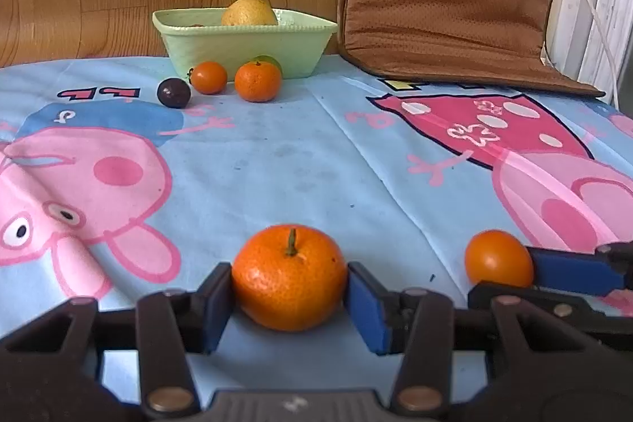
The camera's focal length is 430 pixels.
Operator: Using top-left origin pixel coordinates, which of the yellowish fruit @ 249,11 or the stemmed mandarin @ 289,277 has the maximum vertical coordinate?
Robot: The stemmed mandarin
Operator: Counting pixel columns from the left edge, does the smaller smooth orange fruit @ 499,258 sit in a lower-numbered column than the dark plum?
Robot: No
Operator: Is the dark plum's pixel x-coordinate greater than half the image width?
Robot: No
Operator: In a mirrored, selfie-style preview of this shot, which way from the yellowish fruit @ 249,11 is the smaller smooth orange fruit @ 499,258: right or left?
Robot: Left
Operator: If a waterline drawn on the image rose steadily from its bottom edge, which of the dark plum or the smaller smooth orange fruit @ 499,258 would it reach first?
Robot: The smaller smooth orange fruit
